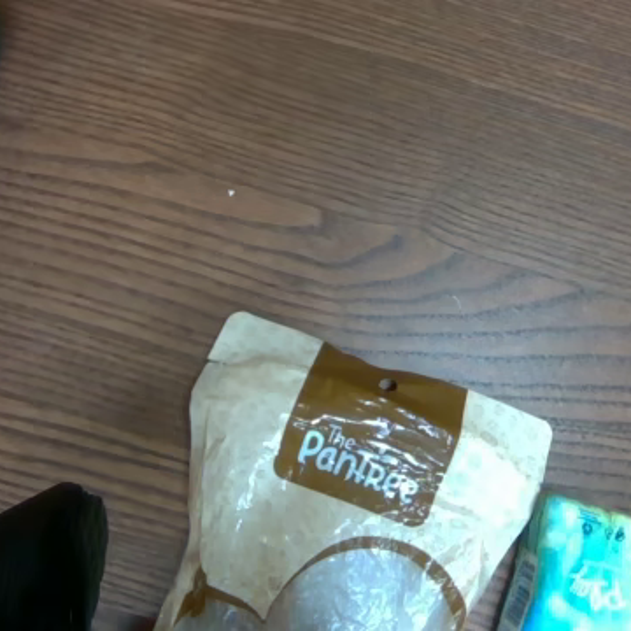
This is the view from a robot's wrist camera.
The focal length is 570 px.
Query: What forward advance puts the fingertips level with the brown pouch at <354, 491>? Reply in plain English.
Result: Along the tool axis, the brown pouch at <354, 491> sits beyond the tool tip by 10.3 cm.
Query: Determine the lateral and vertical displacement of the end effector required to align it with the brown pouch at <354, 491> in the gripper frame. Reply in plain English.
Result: The sideways and vertical offset from the gripper's axis to the brown pouch at <354, 491> is 0.6 cm to the left and 9.1 cm down.
